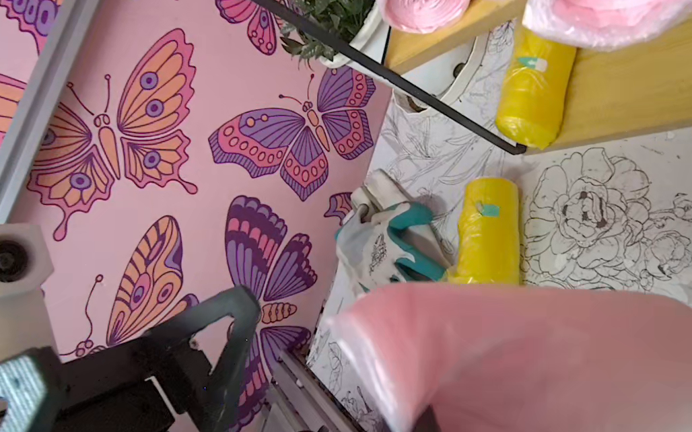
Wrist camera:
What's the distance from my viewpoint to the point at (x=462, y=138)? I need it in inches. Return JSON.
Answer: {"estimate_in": 19.5}
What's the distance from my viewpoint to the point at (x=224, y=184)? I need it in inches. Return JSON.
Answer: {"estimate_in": 25.7}
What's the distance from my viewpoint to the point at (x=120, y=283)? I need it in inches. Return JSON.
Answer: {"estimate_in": 24.4}
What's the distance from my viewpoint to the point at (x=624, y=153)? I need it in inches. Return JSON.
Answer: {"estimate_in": 12.8}
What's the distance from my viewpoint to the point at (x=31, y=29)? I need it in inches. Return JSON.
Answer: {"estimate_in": 21.4}
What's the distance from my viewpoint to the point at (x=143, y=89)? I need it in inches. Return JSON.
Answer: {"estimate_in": 23.5}
